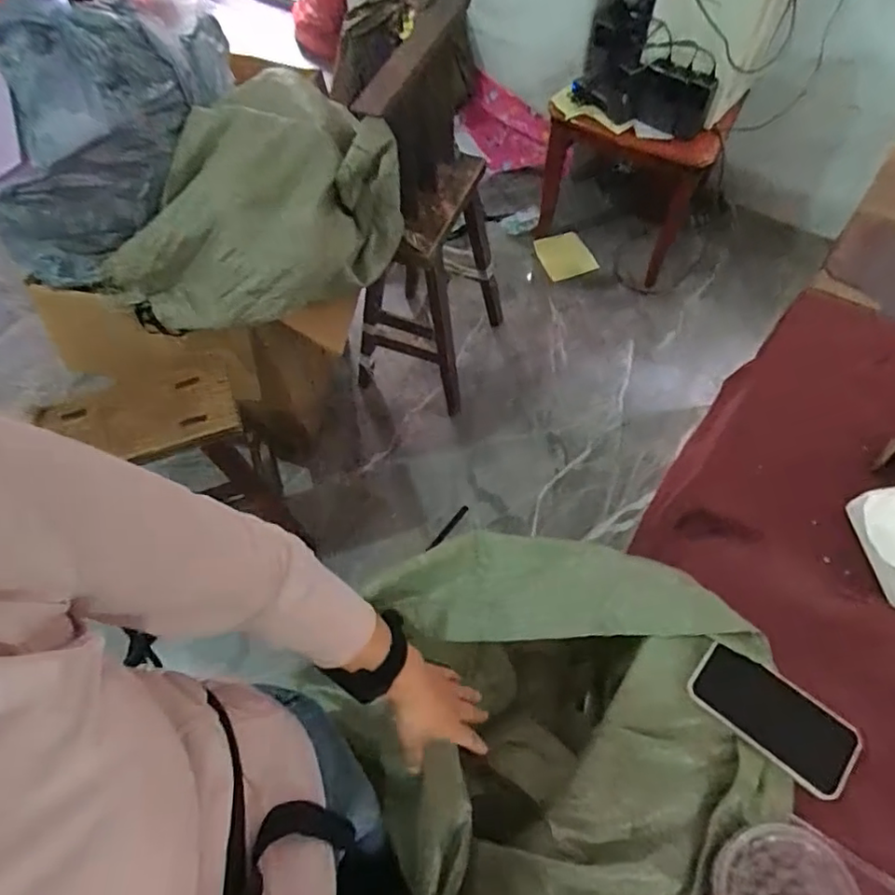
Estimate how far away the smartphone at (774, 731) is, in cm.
63.3
